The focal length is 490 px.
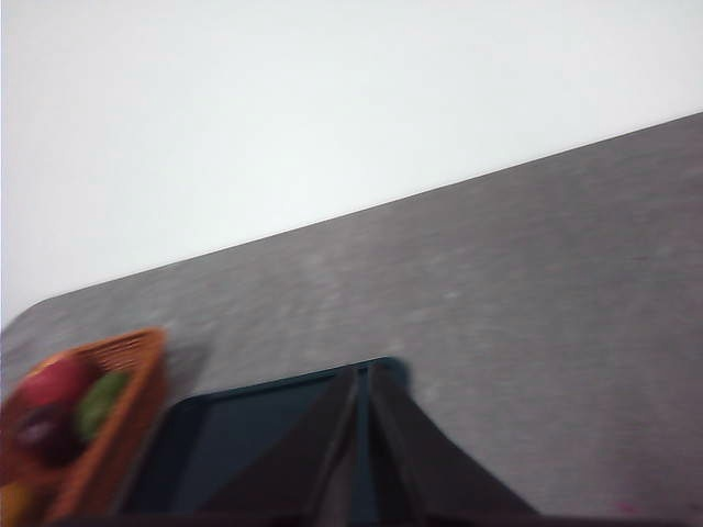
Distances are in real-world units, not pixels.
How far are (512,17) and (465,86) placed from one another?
9.8cm

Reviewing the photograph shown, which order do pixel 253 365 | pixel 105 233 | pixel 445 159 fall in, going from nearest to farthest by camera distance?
1. pixel 253 365
2. pixel 445 159
3. pixel 105 233

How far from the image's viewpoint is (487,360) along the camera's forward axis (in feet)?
1.453

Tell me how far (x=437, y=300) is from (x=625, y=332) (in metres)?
0.185

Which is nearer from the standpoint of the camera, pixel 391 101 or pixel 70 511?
pixel 70 511

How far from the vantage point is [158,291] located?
807mm

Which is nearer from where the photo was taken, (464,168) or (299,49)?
(299,49)

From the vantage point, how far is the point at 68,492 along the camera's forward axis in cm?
40.4

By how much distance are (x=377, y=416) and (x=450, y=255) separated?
51.6cm

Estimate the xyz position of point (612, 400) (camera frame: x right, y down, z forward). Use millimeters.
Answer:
(186, 102, 368)

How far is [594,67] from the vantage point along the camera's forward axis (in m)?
0.648

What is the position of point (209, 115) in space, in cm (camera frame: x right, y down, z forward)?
(-22.5, -21.8, 74.0)

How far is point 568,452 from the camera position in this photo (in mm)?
346

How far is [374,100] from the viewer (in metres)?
0.701

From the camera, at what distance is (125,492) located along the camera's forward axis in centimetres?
46.4

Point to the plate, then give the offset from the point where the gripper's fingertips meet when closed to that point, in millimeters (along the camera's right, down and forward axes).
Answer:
[242, 438], offset (-111, 134, 338)

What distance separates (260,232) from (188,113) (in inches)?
8.38

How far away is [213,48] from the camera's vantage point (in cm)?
69.1
